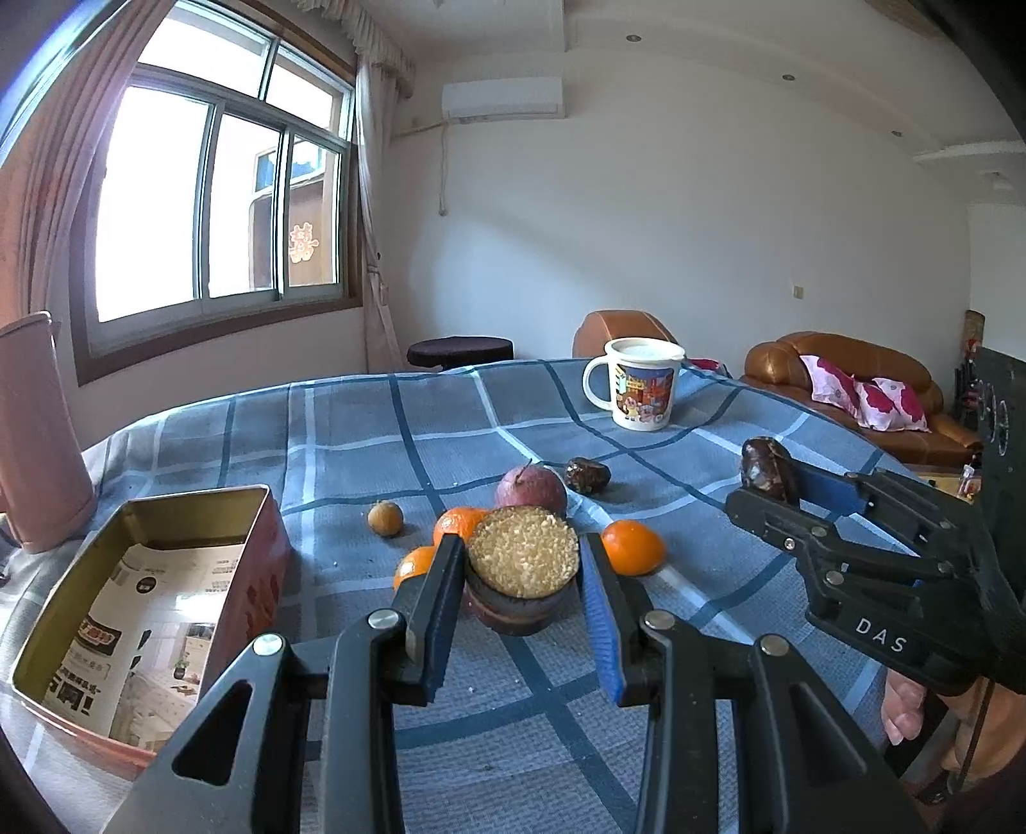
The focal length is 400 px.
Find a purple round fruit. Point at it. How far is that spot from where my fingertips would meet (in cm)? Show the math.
Where the fingertips would meet: pixel (515, 545), depth ≈ 13.1 cm
Purple round fruit: pixel (531, 487), depth ≈ 24.4 cm
Forward = object depth - fingertip depth = 24.4 - 13.1 = 11.3 cm
Right of the fingertips ≈ 1.0 cm
Down from the fingertips ≈ -0.7 cm
Distance = √(forward² + right² + down²) = √(11.3² + 1.0² + (-0.7)²) = 11.4 cm
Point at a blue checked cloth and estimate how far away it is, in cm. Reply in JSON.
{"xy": [513, 692], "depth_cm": 15.2}
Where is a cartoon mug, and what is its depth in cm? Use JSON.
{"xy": [641, 391], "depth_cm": 43.6}
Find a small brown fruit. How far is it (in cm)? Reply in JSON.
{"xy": [386, 516], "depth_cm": 25.7}
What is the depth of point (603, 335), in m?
1.489
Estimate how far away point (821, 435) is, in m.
0.323
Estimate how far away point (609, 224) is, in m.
2.207
